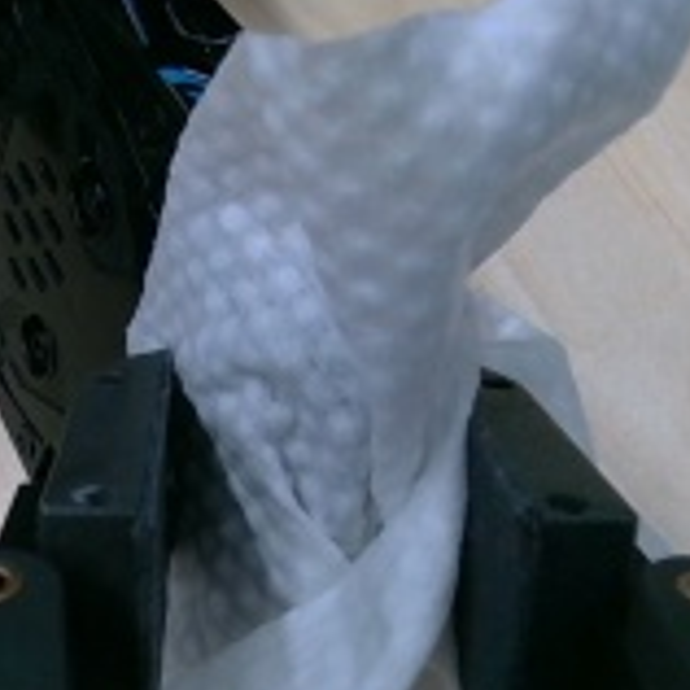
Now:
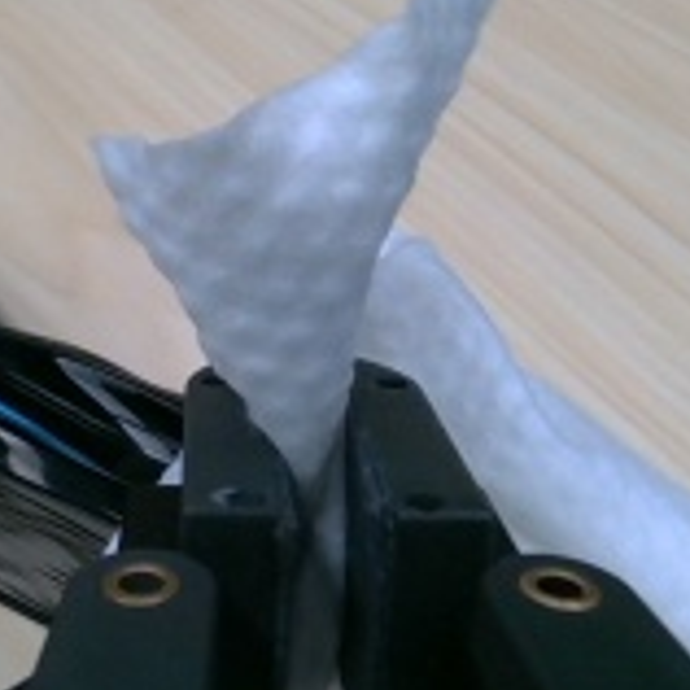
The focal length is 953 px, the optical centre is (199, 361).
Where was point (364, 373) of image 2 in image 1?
moved
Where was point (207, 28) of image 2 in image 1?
out of view
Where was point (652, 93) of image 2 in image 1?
out of view
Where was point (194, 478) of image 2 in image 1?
on the gripper
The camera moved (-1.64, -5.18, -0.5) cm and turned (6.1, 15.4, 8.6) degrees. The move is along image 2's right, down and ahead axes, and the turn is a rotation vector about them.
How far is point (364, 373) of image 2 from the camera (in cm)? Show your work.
Same point in image 1: it moved, so can't triangulate
Depth by eye ≈ 10.1 cm
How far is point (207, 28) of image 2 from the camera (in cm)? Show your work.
Same point in image 1: out of view, so can't triangulate
Depth by eye ≈ 28.7 cm
